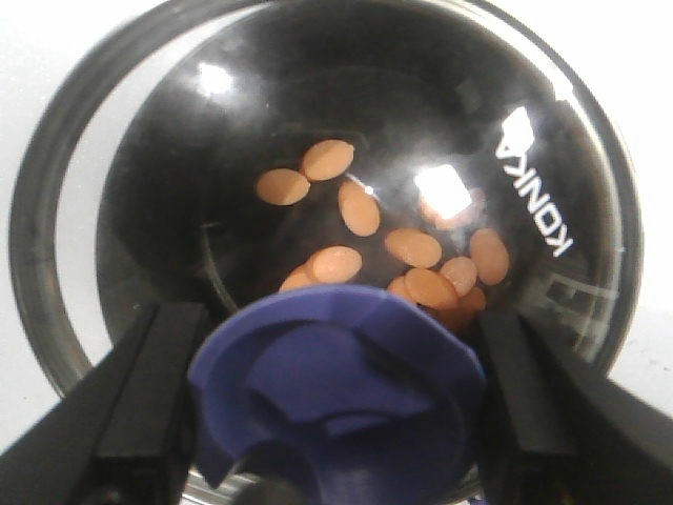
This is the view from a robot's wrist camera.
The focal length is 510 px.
Question: How far is the spot at pixel 102,391 from me, looking through this camera, in cm? Digits only.
Answer: 8

Question: How far is the spot at pixel 372,362 from me, looking through this camera, in cm? Digits only.
Answer: 9

Question: In terms of depth, which comes first from the camera: the spot at pixel 333,215 or the spot at pixel 338,446?
Answer: spot at pixel 338,446

Question: Say whether the spot at pixel 367,196 is located less than 30 cm from the camera that shot this. Write 1 for yes and 0 for no.
Answer: 1

Question: Along the viewing direction, how far away is the spot at pixel 509,301, in cm? Digits only.
Answer: 21

